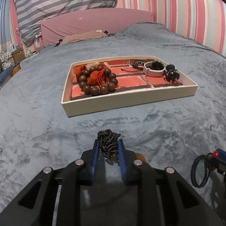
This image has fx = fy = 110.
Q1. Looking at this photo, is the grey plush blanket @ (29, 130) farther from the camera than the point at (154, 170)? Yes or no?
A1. Yes

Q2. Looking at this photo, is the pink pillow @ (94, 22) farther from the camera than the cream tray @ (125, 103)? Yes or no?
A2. Yes

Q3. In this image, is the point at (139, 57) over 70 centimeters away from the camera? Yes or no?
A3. No

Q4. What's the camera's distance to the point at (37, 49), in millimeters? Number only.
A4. 1311

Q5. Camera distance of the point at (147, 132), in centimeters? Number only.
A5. 16.1

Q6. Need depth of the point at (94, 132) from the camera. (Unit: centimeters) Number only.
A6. 16.6

